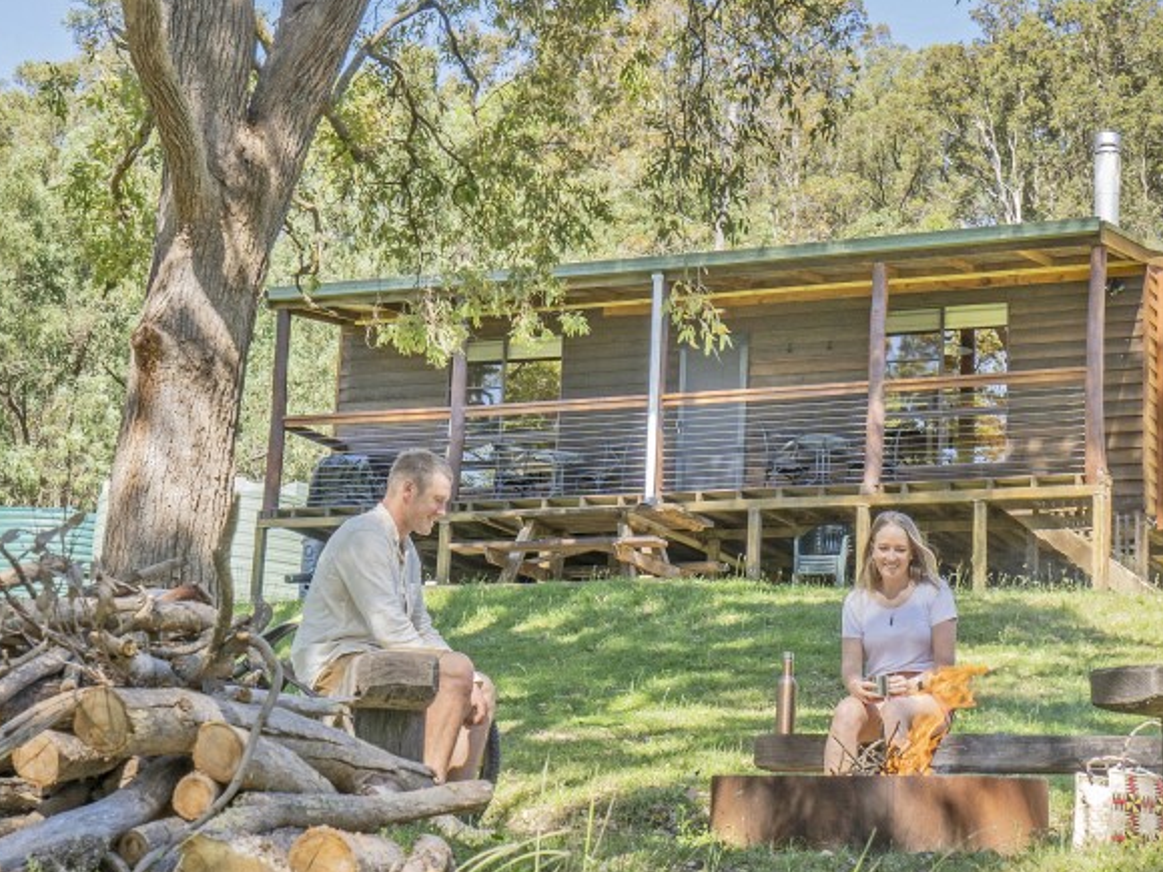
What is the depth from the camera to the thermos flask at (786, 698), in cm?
705.9
